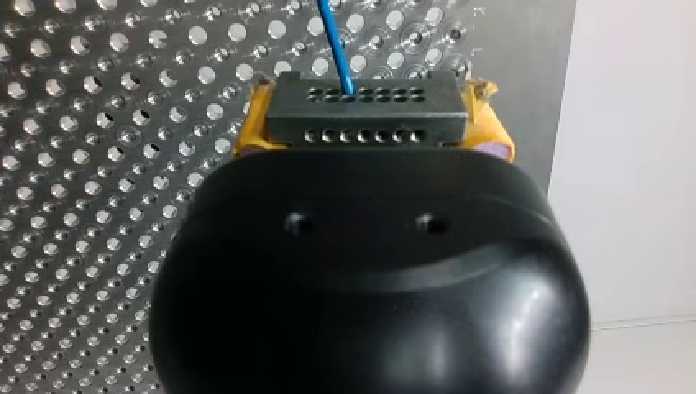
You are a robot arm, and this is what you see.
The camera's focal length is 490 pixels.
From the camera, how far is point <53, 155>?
Estimated at 26.7 cm.
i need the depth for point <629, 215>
Estimated at 54.9 cm.
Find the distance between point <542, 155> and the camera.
28.1 cm or so.
